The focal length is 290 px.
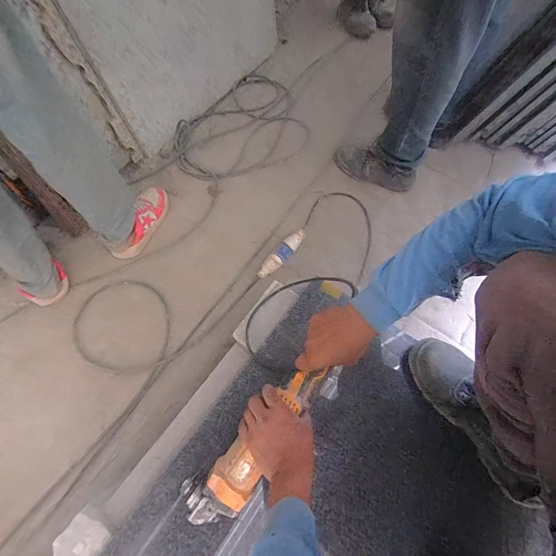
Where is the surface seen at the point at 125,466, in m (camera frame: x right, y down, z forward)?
(-0.354, 0.436, 0.680)

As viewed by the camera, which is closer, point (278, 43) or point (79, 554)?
point (79, 554)

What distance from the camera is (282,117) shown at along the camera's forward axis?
48.31 inches

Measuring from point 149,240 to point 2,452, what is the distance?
0.627 meters

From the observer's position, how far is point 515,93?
97.3 centimetres

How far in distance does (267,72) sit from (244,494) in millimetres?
1760

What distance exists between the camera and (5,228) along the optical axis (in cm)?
66.0

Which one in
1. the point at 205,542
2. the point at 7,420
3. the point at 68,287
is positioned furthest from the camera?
the point at 68,287

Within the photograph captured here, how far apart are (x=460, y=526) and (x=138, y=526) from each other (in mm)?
533

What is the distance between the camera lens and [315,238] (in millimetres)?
918

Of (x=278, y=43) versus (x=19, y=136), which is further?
(x=278, y=43)

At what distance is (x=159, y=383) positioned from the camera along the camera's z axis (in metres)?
0.757

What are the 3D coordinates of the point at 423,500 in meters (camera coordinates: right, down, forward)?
(0.249, 0.382, 0.503)

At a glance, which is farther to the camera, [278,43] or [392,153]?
[278,43]

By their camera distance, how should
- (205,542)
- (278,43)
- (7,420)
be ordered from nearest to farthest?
(205,542) < (7,420) < (278,43)

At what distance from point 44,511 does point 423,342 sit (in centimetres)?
89.0

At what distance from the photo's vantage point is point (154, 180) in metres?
1.061

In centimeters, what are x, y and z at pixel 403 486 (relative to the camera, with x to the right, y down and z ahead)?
(22.2, 36.7, 51.7)

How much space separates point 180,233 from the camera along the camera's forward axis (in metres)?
0.979

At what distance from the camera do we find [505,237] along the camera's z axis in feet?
0.977

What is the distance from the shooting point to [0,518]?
25.58 inches

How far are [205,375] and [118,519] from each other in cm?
32.1

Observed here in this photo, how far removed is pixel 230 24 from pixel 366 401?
1.403 meters
